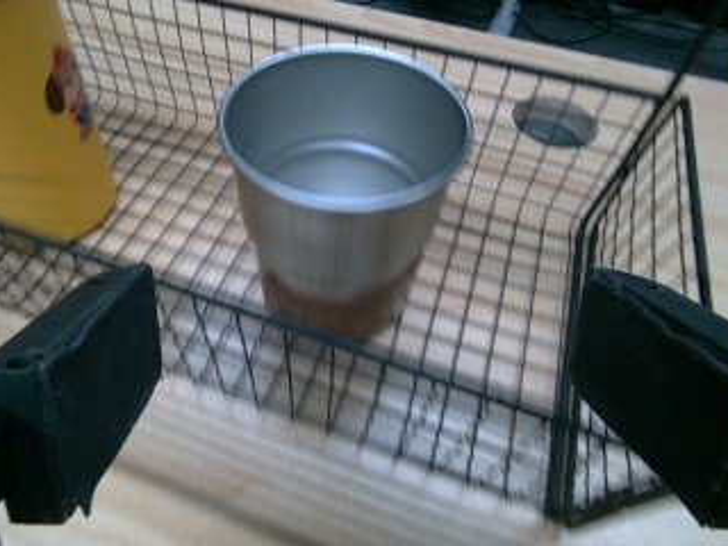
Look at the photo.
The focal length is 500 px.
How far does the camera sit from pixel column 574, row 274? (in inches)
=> 9.3in
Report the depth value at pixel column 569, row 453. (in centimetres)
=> 18.3cm
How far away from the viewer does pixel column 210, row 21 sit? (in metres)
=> 0.345m
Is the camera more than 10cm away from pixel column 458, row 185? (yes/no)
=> yes
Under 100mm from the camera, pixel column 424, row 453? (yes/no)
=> no
